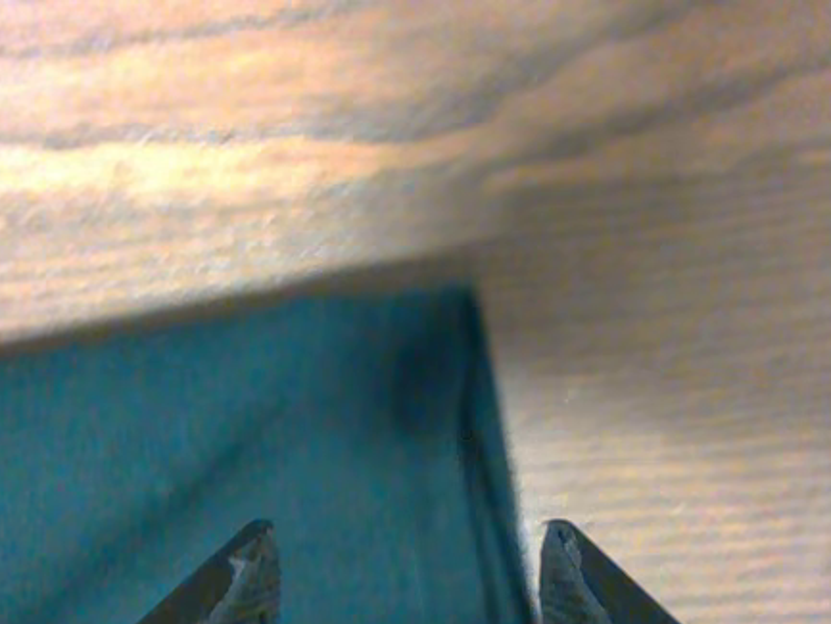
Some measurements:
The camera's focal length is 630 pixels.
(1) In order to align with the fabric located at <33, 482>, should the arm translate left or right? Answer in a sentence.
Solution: The fabric located at <33, 482> lies to the gripper's left.
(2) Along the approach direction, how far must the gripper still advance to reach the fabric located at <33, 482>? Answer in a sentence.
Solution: The gripper's remaining advance to be level with the fabric located at <33, 482> is 2.9 in.
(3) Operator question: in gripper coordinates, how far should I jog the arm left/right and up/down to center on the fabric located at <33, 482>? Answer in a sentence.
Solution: The in-plane displacement from the gripper axis to the fabric located at <33, 482> amounts to 4.3 in left and 1.6 in down.
